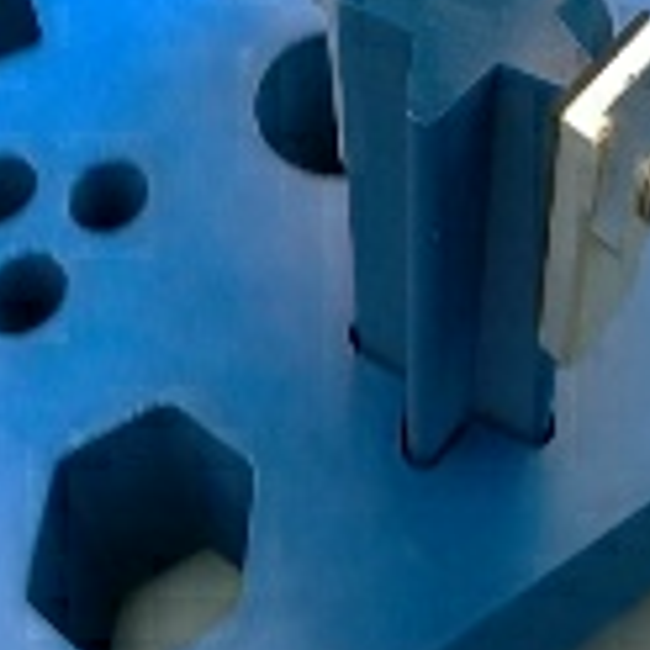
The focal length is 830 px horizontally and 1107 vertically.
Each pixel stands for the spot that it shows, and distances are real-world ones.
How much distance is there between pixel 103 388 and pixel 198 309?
0.92 inches

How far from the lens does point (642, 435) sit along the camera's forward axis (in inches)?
6.32

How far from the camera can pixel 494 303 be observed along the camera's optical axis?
13.8 centimetres

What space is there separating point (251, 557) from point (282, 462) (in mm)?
16

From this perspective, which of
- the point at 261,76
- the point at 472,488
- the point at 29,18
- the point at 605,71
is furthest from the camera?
the point at 29,18

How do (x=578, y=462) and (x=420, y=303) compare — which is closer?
(x=420, y=303)

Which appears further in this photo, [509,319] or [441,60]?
[509,319]

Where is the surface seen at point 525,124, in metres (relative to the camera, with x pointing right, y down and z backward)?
(0.028, -0.021, -0.115)

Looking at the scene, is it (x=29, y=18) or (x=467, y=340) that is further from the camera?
(x=29, y=18)

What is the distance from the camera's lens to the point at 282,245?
19.2cm

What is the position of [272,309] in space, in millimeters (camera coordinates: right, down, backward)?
(-11, -2, -183)

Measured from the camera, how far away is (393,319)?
16.1 centimetres

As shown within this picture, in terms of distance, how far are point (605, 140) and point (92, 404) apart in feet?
0.38

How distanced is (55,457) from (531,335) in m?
0.10

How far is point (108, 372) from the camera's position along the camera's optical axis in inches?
7.02

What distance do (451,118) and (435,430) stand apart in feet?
0.19

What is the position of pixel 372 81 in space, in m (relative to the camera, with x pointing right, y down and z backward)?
(0.008, -0.028, -0.128)

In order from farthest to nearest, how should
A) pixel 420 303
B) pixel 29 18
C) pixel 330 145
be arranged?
pixel 29 18 > pixel 330 145 > pixel 420 303

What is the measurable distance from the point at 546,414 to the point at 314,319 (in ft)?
0.17

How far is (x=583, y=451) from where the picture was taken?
160 mm

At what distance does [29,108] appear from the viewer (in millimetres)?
219

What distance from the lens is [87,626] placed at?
0.616 feet

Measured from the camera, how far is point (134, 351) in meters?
0.18
